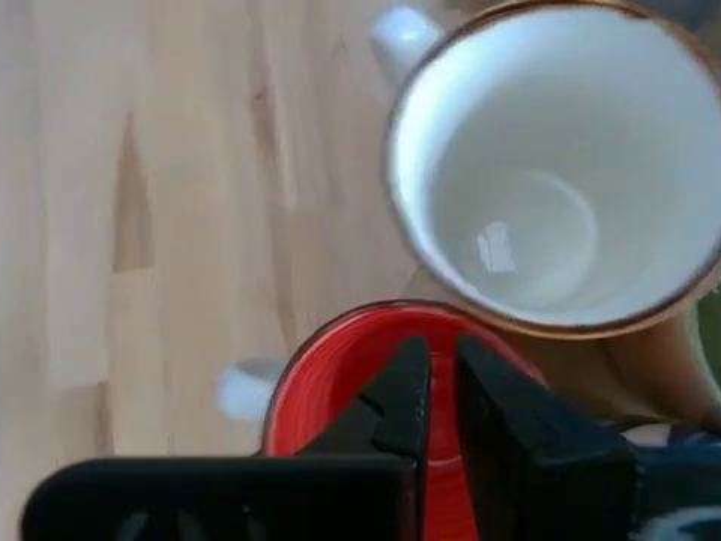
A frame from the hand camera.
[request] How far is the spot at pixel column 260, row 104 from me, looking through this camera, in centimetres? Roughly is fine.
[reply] It's 33 cm away.
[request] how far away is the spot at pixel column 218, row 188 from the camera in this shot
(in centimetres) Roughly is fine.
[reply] Roughly 33 cm.
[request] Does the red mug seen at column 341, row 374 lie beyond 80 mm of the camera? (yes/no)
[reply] yes
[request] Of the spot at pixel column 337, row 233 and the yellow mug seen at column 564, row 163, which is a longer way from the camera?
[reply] The spot at pixel column 337, row 233 is further.
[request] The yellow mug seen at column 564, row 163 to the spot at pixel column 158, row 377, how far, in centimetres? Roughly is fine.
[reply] The distance is about 28 cm.
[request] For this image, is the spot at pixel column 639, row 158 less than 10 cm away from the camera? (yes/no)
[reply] no
